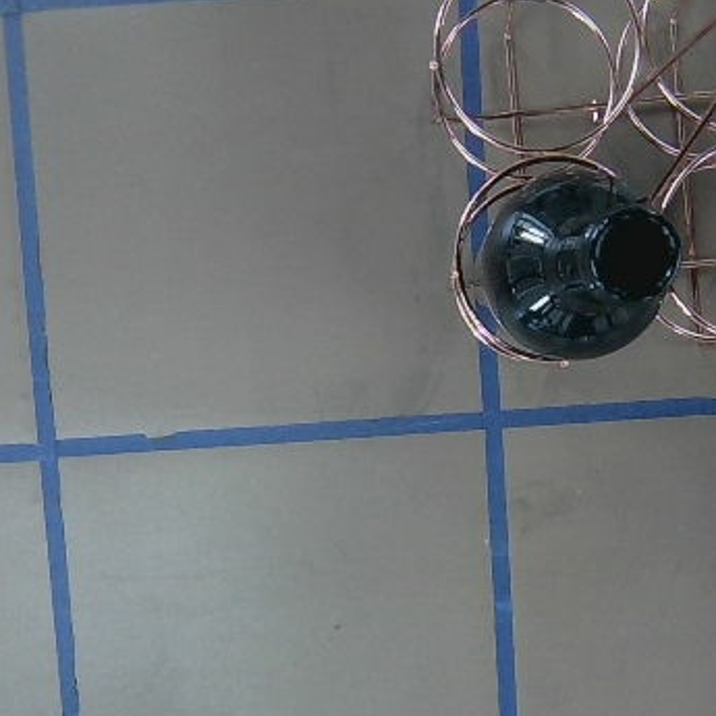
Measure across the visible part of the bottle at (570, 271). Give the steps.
Physical size ~ 6.7 cm
Endpoints: (531, 351), (615, 184)
Size in pixels = sqrt((615 - 531)**2 + (351 - 184)**2) = 187 px
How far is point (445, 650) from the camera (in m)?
0.529
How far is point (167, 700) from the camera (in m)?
0.533
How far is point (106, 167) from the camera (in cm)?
51.0
